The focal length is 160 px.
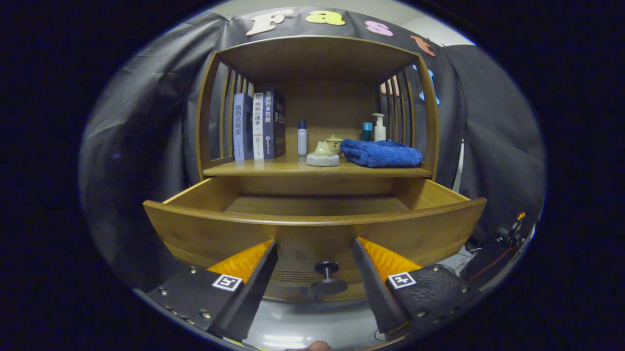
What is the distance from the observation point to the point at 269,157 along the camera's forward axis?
483 mm

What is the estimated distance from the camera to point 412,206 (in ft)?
1.183

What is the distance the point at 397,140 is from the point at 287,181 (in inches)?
15.37

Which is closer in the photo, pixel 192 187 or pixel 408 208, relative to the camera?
pixel 192 187

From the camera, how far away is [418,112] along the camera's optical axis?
631mm

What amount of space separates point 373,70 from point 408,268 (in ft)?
2.127

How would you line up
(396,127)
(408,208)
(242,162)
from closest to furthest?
(408,208) → (242,162) → (396,127)

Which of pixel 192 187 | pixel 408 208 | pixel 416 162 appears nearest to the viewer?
pixel 192 187

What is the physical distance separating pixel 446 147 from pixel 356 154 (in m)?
0.786

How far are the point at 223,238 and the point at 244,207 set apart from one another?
0.255 meters

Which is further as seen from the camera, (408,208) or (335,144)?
(335,144)

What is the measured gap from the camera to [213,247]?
14.2cm

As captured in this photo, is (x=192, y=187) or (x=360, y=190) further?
(x=360, y=190)

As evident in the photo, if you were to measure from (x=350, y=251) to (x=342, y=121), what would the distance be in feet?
1.937

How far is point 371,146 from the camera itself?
0.328 m

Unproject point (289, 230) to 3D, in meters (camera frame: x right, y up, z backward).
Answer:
(-0.024, -0.050, -0.135)

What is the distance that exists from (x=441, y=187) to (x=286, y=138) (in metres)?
0.570

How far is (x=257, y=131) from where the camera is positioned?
1.496 ft

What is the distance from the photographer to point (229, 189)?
0.387m

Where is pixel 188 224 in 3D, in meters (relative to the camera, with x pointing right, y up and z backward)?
(-0.147, -0.055, -0.133)

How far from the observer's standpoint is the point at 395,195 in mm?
449

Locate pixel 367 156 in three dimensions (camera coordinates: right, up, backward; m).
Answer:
(0.110, 0.062, -0.324)

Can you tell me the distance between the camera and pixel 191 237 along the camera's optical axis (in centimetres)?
13.9
